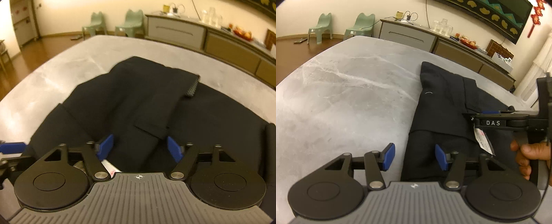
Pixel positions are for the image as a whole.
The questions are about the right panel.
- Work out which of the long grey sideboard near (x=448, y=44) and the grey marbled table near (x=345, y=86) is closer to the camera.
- The grey marbled table.
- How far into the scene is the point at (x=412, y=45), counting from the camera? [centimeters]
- About 126.8 cm.
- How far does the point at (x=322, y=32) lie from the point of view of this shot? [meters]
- About 1.264 m.
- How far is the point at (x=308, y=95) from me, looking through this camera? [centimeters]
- About 19.2 cm.
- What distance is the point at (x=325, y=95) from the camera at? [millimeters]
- About 208 mm.
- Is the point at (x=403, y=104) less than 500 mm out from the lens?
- Yes.
